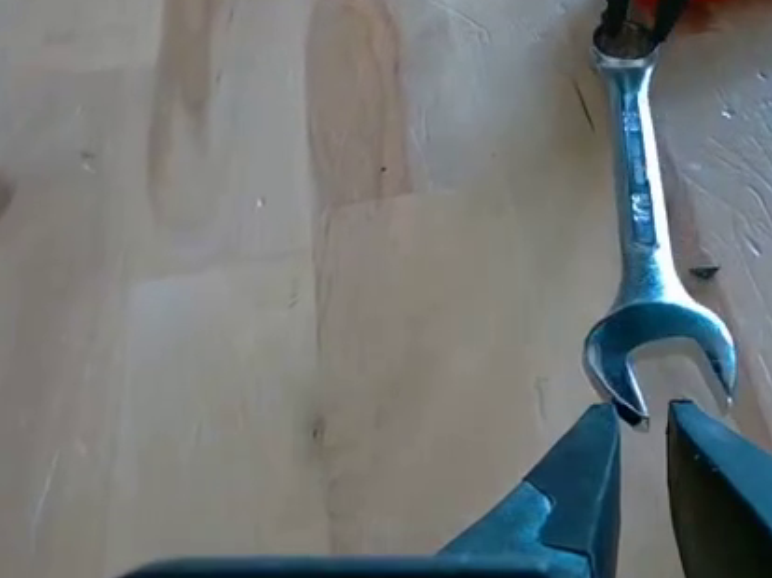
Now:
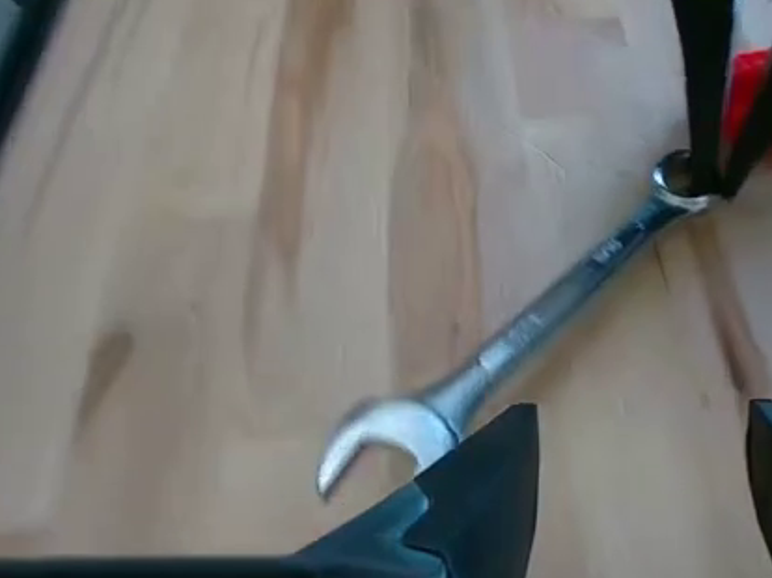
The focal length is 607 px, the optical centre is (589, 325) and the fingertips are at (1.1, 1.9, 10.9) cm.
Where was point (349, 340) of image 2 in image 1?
[268, 184]
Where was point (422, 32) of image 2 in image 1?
out of view
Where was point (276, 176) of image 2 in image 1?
[177, 32]
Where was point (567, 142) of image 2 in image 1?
[486, 6]
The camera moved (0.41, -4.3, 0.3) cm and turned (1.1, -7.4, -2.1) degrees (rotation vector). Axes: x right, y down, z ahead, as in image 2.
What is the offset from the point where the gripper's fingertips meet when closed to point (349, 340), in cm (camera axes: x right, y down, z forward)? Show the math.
In image 1: (268, 184)
Lens distortion: small
With the camera's turn undone = (268, 184) rotated by (-1.1, 7.4, 2.1) degrees = (368, 194)
Shift in y = 194 - 340 = -146 px
Pixels from centre = 194 - 325 = -131 px
Depth = (focal length * move down - pixels from centre * move ahead) / shift = (607 * (-4.3) - (-131) * 0.3) / (-146) = (-2610.1 - (-39.3)) / (-146) = -2570.8 / (-146) = 17.6 cm
Right of the camera = (x - centre x) * depth / focal length = (349 - 589) * 17.6 / 607 = -7.0 cm
Down from the camera = (y - centre y) * depth / focal length = (340 - 325) * 17.6 / 607 = 0.4 cm
Offset = (right, down, depth) - fingertips = (-7.0, 0.4, 17.6) - (1.1, 1.9, 10.9) = (-8.1, -1.5, 6.7) cm
Would closing now pinch that exact spot? no
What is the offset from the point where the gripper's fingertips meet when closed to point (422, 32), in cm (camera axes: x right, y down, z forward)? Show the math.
In image 1: out of view, so can't triangulate
Depth: about 24.0 cm
Right of the camera: about -6.7 cm
Down from the camera: about -11.7 cm
Offset = (right, down, depth) - fingertips = (-6.7, -11.7, 24.0) - (1.1, 1.9, 10.9) = (-7.8, -13.6, 13.1) cm
Would closing now pinch that exact spot? no
